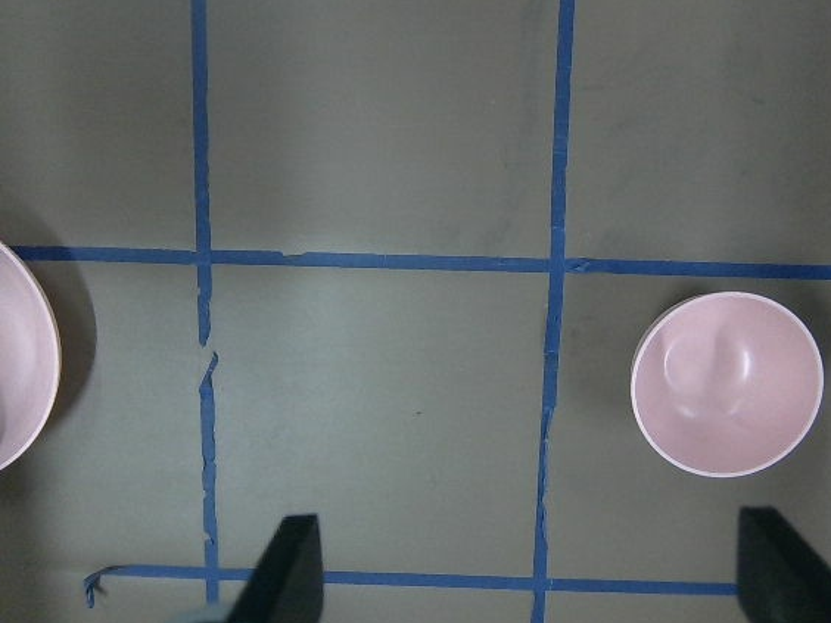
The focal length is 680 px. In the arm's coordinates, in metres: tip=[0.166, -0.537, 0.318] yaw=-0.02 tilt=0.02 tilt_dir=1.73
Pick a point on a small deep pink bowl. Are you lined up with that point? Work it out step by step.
Small deep pink bowl: at (728, 374)
Where the gripper would land: (497, 326)
Offset right in the image: about 0.160 m
Offset up in the image: about -0.037 m
Image right, in the arm's axes = (cos(yaw), sin(yaw)) = (cos(-0.02), sin(-0.02)) = (1.000, -0.020)
Image up, in the arm's axes = (-sin(yaw), cos(yaw)) = (0.020, 1.000)
Move = offset right * image right + offset up * image up = 0.160 * (1.000, -0.020) + (-0.037) * (0.020, 1.000) = (0.159, -0.040) m
New position = tip + move = (0.166, -0.537) + (0.159, -0.040) = (0.325, -0.577) m
Distance to move = sqrt(0.159^2 + (-0.040)^2) = 0.164 m
Lined up (within 0.02 m)? 0.164 >= 0.02, so no
